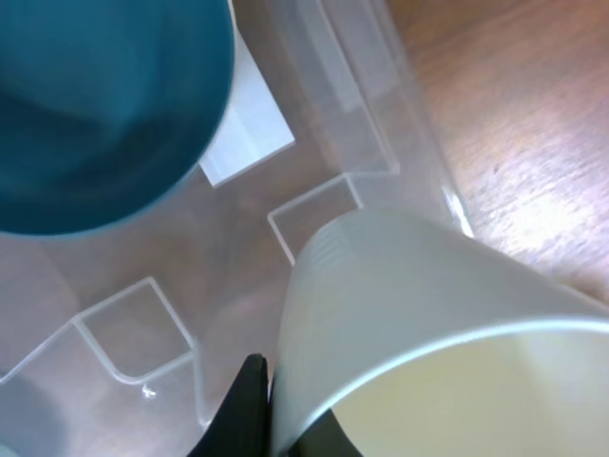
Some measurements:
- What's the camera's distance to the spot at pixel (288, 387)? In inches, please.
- 2.8 in
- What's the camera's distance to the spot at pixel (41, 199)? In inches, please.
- 9.4 in
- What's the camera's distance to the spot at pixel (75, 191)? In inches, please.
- 9.8 in
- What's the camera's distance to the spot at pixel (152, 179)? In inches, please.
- 9.5 in
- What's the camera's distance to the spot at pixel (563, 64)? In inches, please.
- 13.5 in
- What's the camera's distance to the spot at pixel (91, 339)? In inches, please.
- 12.6 in
